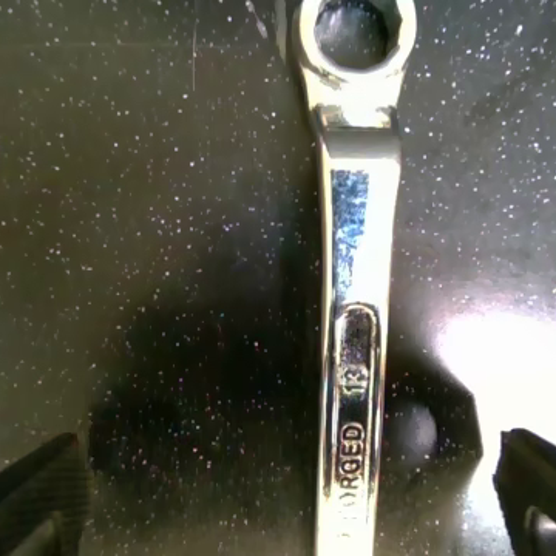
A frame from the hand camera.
Along the gripper's pointing direction, the silver wrench at (x=352, y=309) lies ahead of the fingertips by 14 millimeters.
You point straight at the silver wrench at (x=352, y=309) after moving 13 millimeters right and 27 millimeters up.
